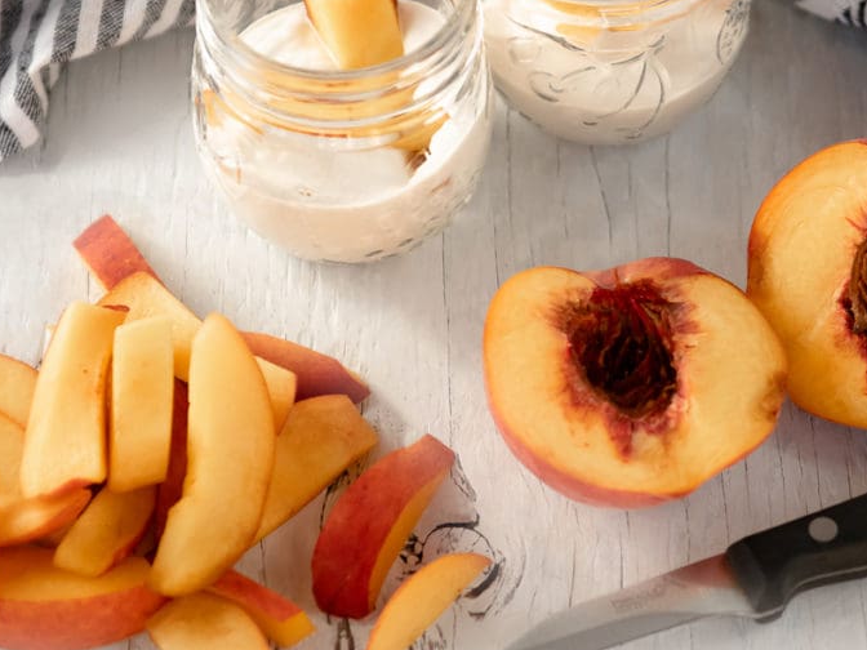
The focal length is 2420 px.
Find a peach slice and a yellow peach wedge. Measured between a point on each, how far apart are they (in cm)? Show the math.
Peach slice: at (631, 378), depth ≈ 60.0 cm
Yellow peach wedge: at (217, 463), depth ≈ 57.4 cm
Offset in the image plane ≈ 10.1 cm
Depth offset = 60.0 - 57.4 = 2.6 cm
Total distance = √(offset in the image plane² + depth offset²) = √(10.1² + 2.6²) = 10.4 cm
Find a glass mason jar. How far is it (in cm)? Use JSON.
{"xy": [324, 114], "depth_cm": 60.4}
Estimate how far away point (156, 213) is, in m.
0.669
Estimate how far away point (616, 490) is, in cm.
57.9
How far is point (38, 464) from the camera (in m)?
0.573
